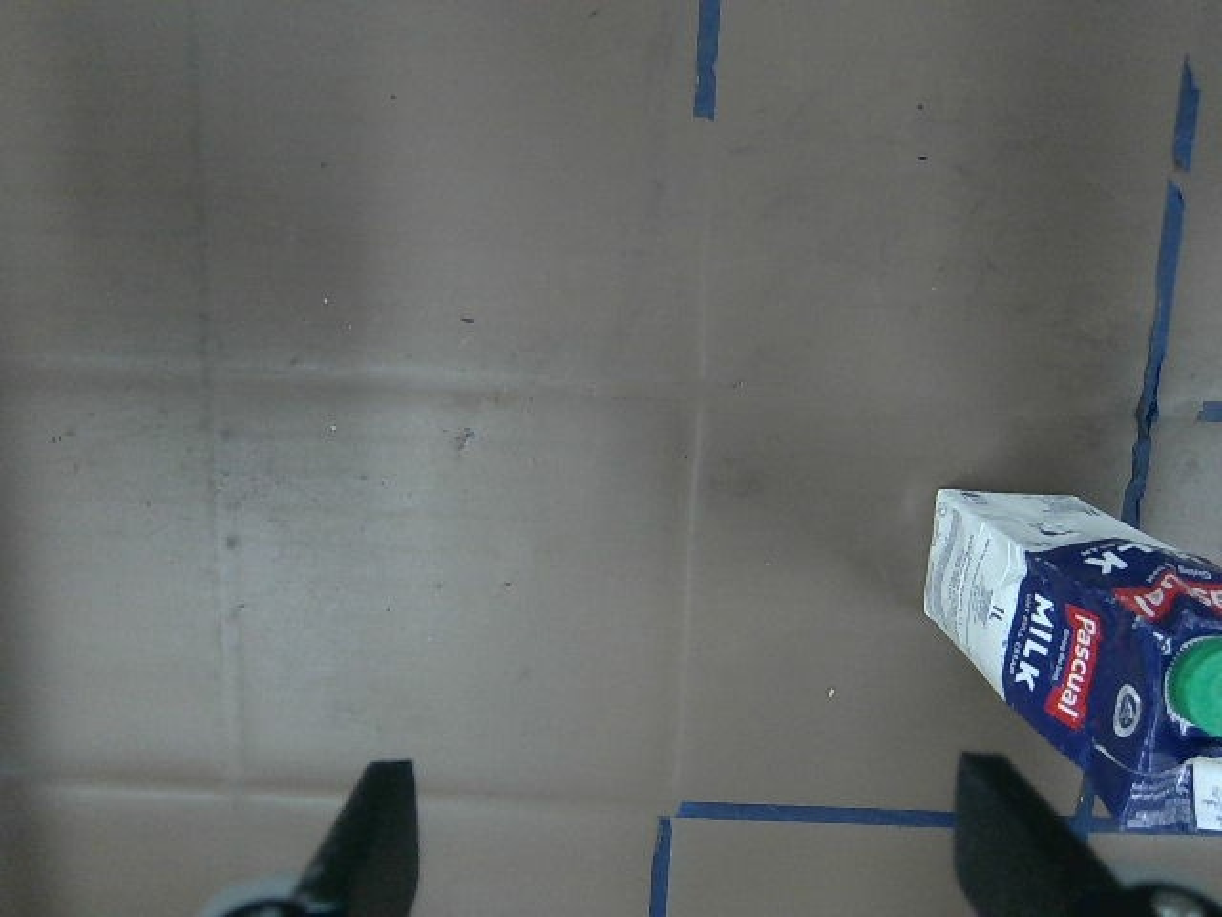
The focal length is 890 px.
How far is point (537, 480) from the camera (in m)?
0.47
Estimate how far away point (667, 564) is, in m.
0.47
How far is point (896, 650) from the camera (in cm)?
48.1
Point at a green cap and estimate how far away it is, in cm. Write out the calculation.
Pixel: (1194, 679)
Edge pixels: (1194, 640), (1194, 725)
Size in pixels = 725 - 640 = 85 px
Real size ≈ 2.7 cm
Depth = focal length · real size / size in pixels = 890 · 2.7 / 85 = 28.3 cm
